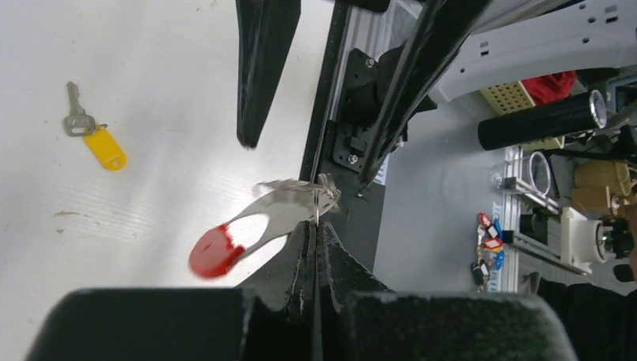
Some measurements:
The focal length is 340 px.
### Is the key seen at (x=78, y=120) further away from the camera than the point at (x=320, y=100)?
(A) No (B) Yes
(A)

